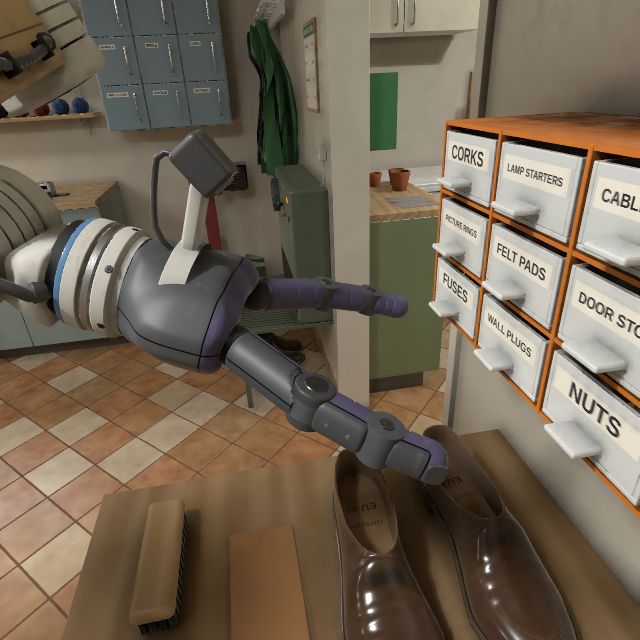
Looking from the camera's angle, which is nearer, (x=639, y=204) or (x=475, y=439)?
(x=639, y=204)

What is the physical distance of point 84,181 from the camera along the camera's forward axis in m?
2.932

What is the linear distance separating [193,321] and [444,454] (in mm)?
123

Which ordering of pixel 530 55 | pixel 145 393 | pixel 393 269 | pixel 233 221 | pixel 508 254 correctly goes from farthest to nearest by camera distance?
1. pixel 233 221
2. pixel 145 393
3. pixel 393 269
4. pixel 530 55
5. pixel 508 254

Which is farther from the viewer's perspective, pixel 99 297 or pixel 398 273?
pixel 398 273

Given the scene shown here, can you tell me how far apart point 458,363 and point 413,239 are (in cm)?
122.8

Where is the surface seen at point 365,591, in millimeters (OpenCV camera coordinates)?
(45, 267, 460)

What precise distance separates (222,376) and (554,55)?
2253 millimetres

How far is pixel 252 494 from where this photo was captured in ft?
2.117

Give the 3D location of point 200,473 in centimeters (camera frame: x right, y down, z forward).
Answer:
(-48.8, 62.7, 191.1)

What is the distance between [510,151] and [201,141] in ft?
0.853

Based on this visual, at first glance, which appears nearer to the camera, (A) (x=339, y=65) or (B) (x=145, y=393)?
(A) (x=339, y=65)

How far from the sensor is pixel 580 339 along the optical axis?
31.1cm

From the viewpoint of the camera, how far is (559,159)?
0.310m

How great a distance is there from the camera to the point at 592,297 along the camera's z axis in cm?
29.5

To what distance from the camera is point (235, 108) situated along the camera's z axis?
9.526ft

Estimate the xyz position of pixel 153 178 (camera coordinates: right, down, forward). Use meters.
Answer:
(-0.078, -0.067, 0.220)

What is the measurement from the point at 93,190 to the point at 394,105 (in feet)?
6.069

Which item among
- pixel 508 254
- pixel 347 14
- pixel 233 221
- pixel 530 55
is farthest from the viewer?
pixel 233 221

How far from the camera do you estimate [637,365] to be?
26.7cm

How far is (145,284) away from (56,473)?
2.109m

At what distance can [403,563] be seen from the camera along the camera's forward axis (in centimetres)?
47.5

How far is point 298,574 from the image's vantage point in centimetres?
53.3
